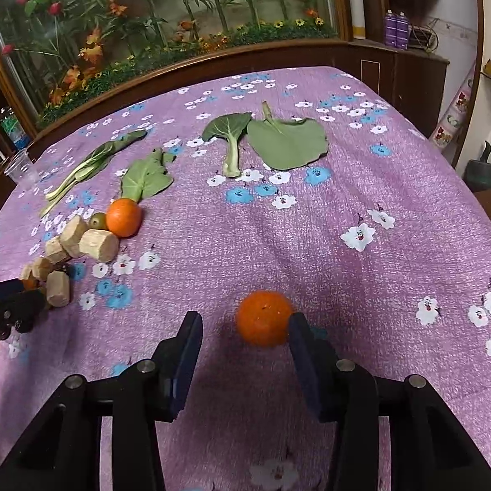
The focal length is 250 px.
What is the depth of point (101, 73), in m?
0.89
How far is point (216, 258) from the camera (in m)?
0.19
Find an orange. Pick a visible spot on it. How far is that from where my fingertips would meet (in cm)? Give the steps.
Where the fingertips would meet: at (245, 322), depth ≈ 12.9 cm
Orange: at (263, 314), depth ≈ 13.6 cm
Forward = object depth - fingertip depth = 13.6 - 12.9 = 0.7 cm
Right of the fingertips ≈ 1.0 cm
Down from the fingertips ≈ -0.3 cm
Distance = sqrt(forward^2 + right^2 + down^2) = sqrt(0.7^2 + 1.0^2 + (-0.3)^2) = 1.3 cm
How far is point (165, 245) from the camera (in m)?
0.21
